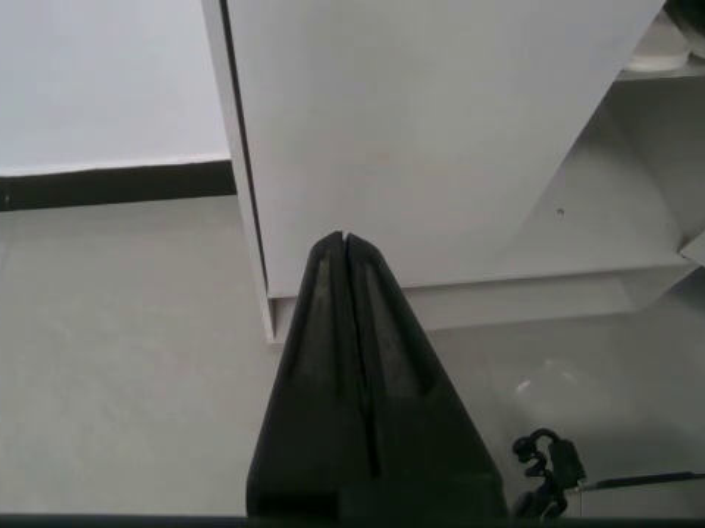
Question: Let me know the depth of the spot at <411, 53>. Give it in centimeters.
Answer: 24.6 centimetres

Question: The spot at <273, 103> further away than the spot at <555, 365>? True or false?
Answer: false

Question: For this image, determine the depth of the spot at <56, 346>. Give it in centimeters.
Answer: 50.1 centimetres

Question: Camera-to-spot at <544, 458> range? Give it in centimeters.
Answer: 49.7 centimetres

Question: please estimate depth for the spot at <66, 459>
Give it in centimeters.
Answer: 44.6 centimetres

